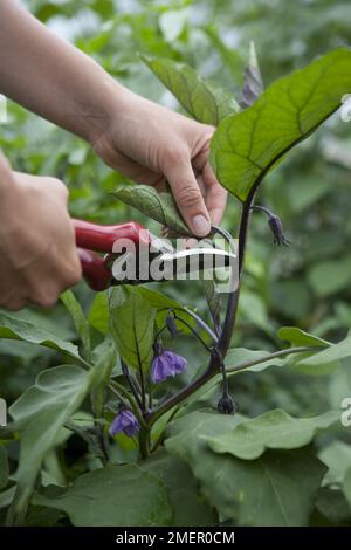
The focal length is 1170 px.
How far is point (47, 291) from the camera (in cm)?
85.1
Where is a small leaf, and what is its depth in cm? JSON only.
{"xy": [114, 499], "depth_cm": 88.6}
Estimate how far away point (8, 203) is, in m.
0.818
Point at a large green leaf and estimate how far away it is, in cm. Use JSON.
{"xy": [48, 419], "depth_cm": 84.1}
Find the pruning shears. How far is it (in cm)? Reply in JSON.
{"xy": [137, 255], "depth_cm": 93.1}
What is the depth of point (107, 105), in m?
1.096
